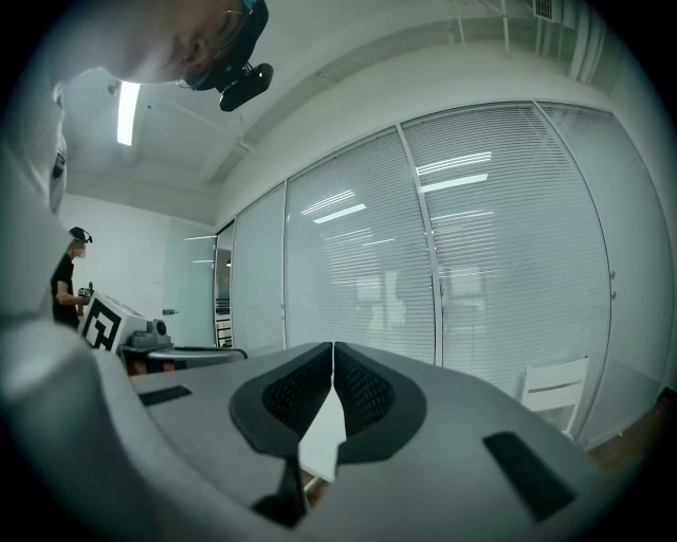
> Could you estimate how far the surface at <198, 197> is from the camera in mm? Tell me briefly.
It's 2416 mm away.
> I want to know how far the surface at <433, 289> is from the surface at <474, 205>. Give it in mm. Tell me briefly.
496 mm or so.
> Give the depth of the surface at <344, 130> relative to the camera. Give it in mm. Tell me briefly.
Roughly 1178 mm.
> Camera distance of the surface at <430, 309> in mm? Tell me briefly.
I'd estimate 742 mm.
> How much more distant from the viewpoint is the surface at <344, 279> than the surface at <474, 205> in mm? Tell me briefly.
365 mm more distance.
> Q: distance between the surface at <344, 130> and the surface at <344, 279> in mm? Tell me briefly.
The distance is about 1320 mm.
